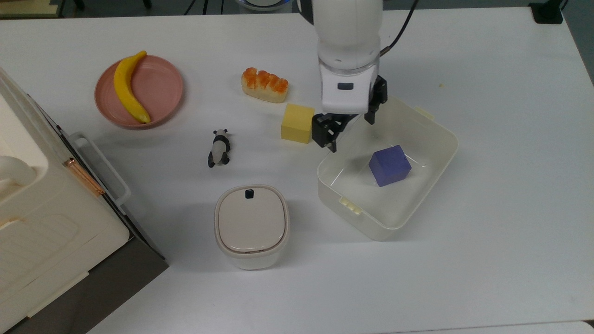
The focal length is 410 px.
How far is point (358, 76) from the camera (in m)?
0.560
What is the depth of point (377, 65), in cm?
58.1
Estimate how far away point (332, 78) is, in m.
0.566
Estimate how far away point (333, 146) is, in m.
0.730
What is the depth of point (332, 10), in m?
0.480
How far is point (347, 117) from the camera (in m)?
0.674
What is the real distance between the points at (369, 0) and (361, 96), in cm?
12.7
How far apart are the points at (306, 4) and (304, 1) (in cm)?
0.4
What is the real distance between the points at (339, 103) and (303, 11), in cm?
13.3
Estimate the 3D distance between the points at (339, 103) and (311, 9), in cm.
12.8
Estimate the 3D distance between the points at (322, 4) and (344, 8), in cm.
2.8
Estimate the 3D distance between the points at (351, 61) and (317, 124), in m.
0.147
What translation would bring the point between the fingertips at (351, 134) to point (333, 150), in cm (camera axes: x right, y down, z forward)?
-3.4, 3.2, -1.9
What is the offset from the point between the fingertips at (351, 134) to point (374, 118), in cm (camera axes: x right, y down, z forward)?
4.1, -2.9, -1.2
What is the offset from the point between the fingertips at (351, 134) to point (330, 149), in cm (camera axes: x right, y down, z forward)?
-4.0, 2.8, -2.4
